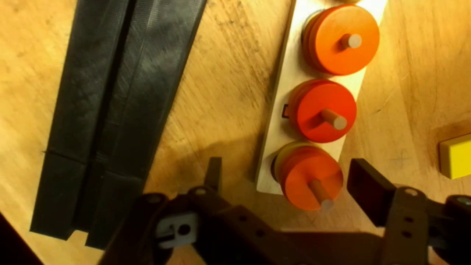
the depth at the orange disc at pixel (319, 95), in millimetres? I'd estimate 150 mm.
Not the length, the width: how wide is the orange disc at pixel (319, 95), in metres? 0.038 m, roughly.
